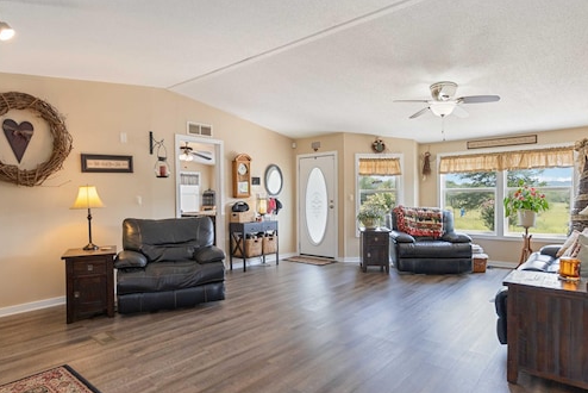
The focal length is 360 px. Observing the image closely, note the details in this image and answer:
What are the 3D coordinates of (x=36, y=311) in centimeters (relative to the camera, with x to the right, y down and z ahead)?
(-284, 127, 392)

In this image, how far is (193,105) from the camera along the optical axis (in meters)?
5.51

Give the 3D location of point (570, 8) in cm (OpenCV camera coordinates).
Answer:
(199, -134, 262)

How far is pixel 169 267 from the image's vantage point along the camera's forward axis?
3854 mm

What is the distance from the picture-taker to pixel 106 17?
293cm

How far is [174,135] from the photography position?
5.27 meters

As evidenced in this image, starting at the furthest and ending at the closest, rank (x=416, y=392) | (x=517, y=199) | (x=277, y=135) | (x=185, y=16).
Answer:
(x=277, y=135), (x=517, y=199), (x=185, y=16), (x=416, y=392)

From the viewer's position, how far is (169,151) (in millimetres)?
5201

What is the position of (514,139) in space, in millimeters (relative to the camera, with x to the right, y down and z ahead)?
(3667, -929, 5957)

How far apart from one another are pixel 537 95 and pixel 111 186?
17.4ft

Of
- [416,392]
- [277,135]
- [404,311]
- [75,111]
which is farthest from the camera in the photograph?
[277,135]

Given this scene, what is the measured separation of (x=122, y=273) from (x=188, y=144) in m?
4.13

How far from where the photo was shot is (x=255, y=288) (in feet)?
15.2

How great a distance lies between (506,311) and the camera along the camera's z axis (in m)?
2.47

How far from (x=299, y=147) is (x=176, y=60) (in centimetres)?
356

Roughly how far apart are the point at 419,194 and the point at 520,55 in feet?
12.7

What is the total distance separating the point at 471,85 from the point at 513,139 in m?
2.58

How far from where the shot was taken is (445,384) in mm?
2200

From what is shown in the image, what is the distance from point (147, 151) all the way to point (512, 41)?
4353 mm

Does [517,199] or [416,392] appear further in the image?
[517,199]

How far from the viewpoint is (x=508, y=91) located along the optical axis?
4133 mm

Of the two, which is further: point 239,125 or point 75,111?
point 239,125

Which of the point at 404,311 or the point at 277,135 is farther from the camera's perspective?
the point at 277,135
